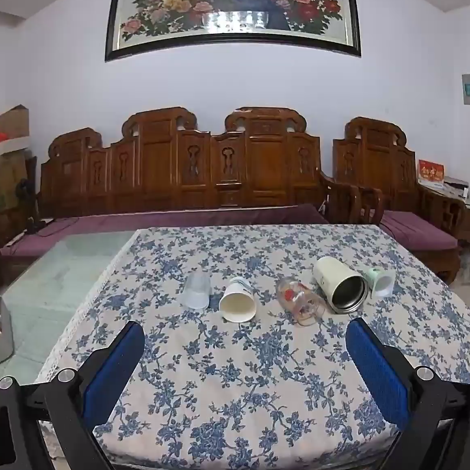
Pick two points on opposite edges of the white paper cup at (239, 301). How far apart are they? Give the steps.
Real size ≈ 7.1 cm
Opposite edges: (223, 293), (256, 309)
Size in the image = √((256 - 223)² + (309 - 293)²) = 37 px
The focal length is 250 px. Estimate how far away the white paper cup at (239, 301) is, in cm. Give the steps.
Distance from the camera = focal length × real size / size in the image = 250 × 7.1 / 37 = 48.0 cm
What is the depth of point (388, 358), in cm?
7.7
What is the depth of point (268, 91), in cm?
136.6
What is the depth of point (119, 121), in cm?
139.2
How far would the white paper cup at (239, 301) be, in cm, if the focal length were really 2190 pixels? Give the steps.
Distance from the camera = focal length × real size / size in the image = 2190 × 7.1 / 37 = 420.2 cm
